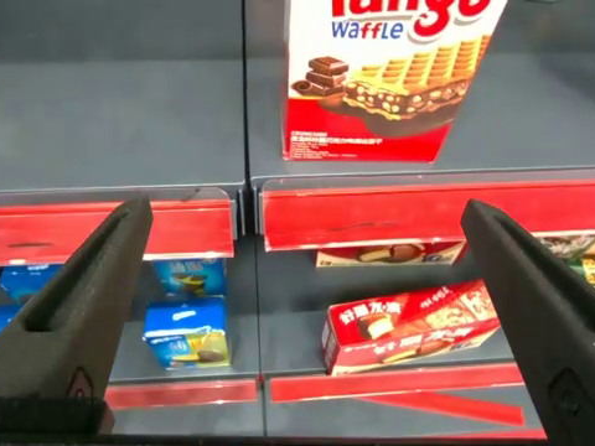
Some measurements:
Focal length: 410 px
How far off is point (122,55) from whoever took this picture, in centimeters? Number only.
32.4
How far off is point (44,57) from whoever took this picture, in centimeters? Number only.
32.1
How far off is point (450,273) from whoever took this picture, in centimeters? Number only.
64.9
